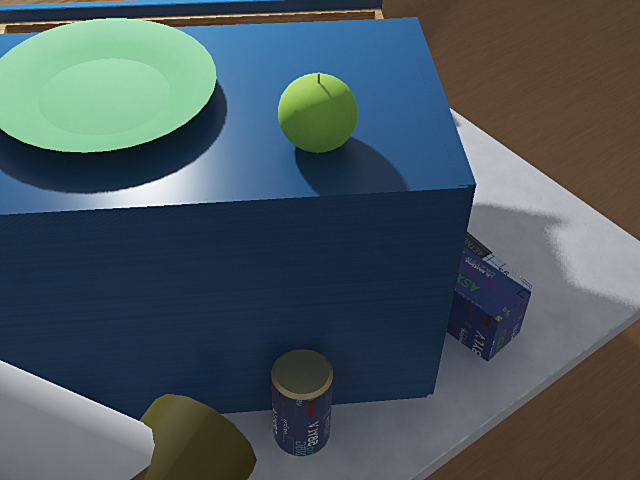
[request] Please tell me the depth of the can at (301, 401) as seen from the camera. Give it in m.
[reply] Around 0.889m
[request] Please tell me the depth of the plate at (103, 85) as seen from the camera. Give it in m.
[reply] Around 0.881m
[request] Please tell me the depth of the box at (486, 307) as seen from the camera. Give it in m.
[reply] Around 1.028m
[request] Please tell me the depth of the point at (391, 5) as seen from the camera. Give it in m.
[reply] Around 3.059m
